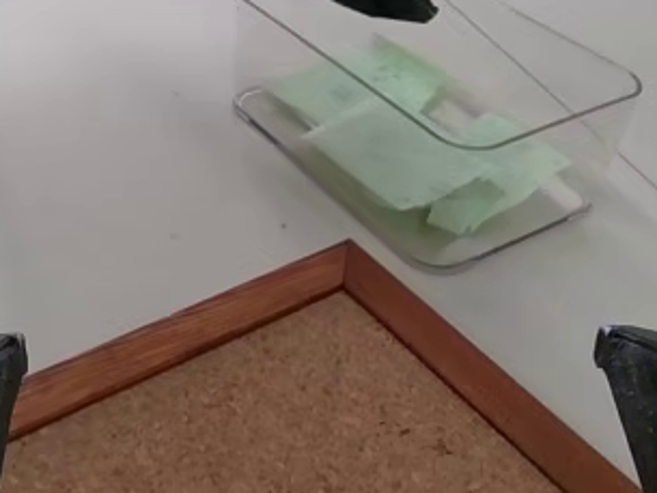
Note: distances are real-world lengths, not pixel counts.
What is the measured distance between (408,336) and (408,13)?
0.11 m

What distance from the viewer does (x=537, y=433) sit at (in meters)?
0.24

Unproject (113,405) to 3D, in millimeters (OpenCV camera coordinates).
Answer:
(-60, 45, 230)

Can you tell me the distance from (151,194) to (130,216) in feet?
0.05

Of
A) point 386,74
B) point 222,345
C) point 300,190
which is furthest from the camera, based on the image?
point 386,74

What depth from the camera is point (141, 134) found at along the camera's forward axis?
1.172 ft

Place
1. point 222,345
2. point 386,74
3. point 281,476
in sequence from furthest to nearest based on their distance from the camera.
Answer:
point 386,74
point 222,345
point 281,476

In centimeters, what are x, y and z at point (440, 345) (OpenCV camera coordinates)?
(3.3, 3.0, 26.1)

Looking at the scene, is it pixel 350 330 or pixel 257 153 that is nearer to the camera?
pixel 350 330

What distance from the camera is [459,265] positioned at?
0.31 metres

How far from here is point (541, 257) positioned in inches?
12.47

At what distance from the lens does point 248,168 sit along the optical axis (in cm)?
34.5

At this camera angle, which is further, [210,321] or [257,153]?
[257,153]

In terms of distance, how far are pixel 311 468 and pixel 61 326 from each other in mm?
97

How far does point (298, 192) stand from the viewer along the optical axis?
1.103 ft

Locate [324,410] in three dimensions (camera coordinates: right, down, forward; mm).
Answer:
(-2, 46, 238)

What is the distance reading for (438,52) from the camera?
0.39m

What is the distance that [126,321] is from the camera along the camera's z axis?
0.27m

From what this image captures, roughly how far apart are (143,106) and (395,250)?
5.55 inches

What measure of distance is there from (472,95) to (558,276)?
107mm

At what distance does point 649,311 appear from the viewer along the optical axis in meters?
0.30

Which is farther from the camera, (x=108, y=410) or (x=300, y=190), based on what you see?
(x=300, y=190)

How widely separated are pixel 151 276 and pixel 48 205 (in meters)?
0.06
